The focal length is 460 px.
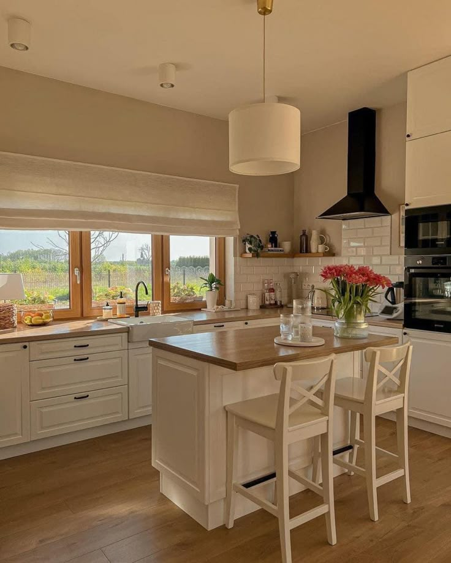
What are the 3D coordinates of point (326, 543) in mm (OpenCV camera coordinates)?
(492, 1283, 2223)

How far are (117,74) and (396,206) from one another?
281cm

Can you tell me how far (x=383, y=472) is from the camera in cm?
293

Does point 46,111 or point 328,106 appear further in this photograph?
point 328,106

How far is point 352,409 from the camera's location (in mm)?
2496

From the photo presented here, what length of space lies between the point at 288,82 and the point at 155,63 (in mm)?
1128

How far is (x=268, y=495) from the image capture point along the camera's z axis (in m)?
2.56

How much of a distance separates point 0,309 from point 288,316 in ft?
7.29

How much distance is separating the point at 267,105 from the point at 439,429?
9.45ft

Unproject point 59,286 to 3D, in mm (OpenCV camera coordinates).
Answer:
(-1491, 47, 4078)

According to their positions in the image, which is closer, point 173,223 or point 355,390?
point 355,390

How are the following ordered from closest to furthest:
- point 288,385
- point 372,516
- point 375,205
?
point 288,385 → point 372,516 → point 375,205

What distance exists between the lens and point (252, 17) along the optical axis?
112 inches

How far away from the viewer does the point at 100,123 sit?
4.02 m

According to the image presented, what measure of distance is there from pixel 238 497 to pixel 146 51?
3.00 metres

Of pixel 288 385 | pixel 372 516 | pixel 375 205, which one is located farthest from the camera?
pixel 375 205

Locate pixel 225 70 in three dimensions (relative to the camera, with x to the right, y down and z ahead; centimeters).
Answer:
(0, -167, 360)

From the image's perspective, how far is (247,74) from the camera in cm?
369

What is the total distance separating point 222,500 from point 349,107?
3751 millimetres

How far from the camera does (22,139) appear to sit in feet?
12.0

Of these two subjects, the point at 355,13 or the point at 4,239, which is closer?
the point at 355,13

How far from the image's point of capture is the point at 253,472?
97.0 inches

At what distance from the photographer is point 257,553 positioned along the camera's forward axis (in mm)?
2150
